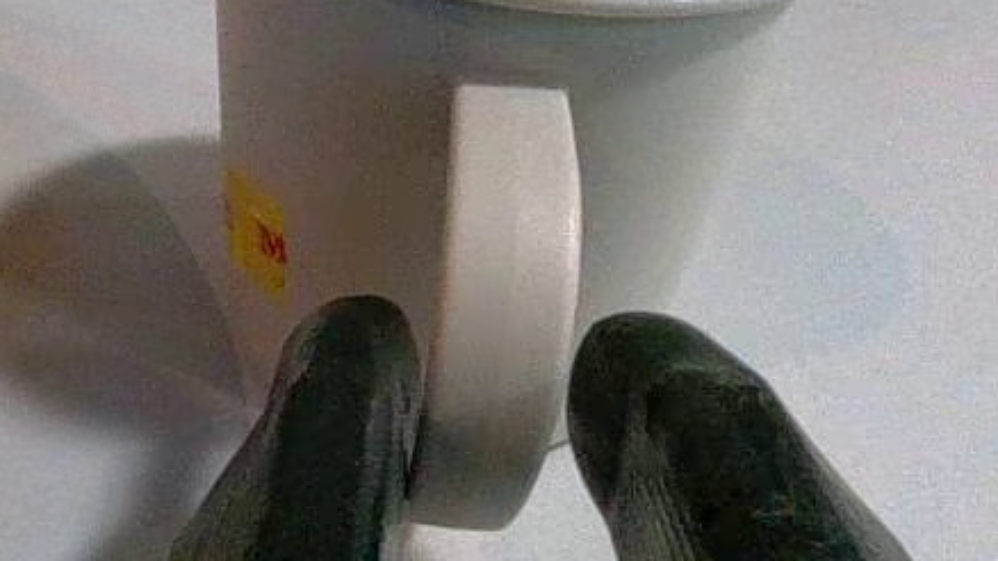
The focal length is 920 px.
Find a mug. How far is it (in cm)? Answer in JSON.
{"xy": [497, 1], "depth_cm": 9.7}
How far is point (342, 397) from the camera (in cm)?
7.7
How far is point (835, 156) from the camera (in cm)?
24.2
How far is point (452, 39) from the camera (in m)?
0.102
